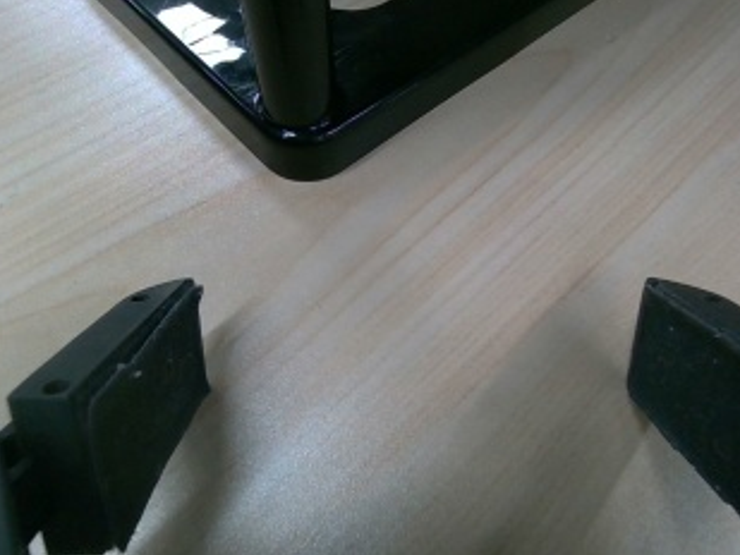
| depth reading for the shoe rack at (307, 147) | 4.5 in |
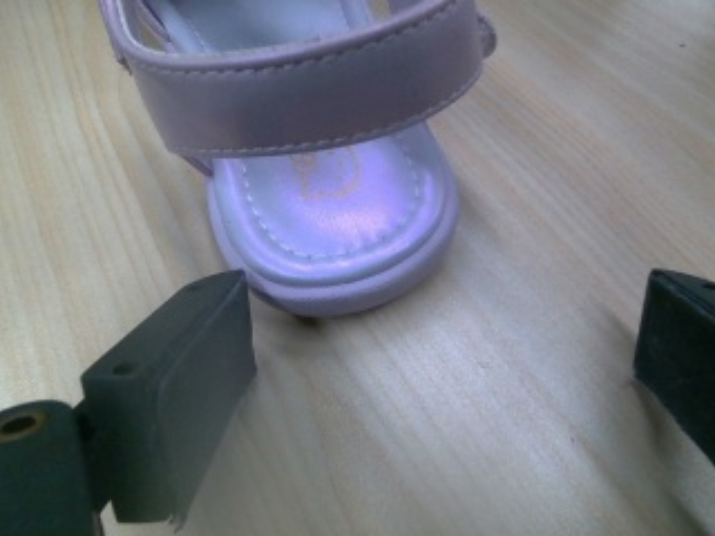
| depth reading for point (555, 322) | 4.1 in |
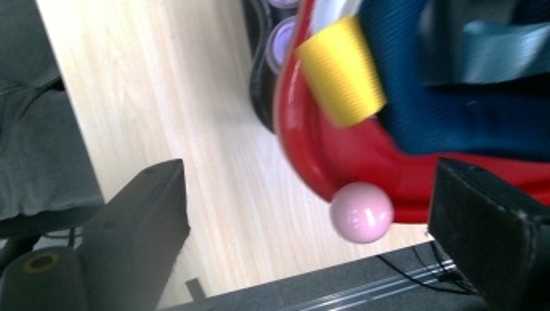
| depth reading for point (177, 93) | 18.8 in |
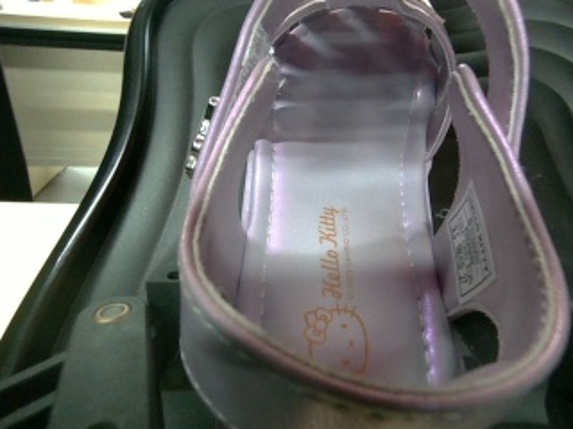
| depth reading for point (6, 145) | 44.5 in |
